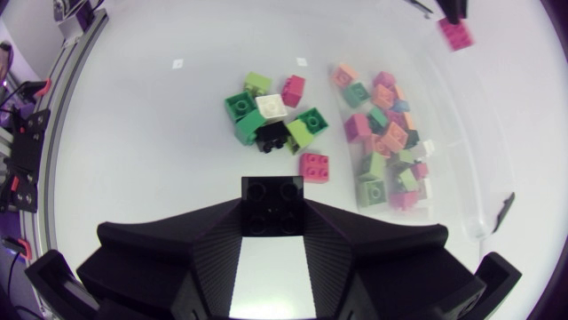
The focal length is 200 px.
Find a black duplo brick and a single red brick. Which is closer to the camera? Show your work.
Black duplo brick: at (272, 204), depth ≈ 9.6 cm
Single red brick: at (315, 166), depth ≈ 23.1 cm
Compare the depths: 9.6 < 23.1
Closer: black duplo brick
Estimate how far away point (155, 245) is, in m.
0.039
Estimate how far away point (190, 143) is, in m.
0.229
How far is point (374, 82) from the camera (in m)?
0.192
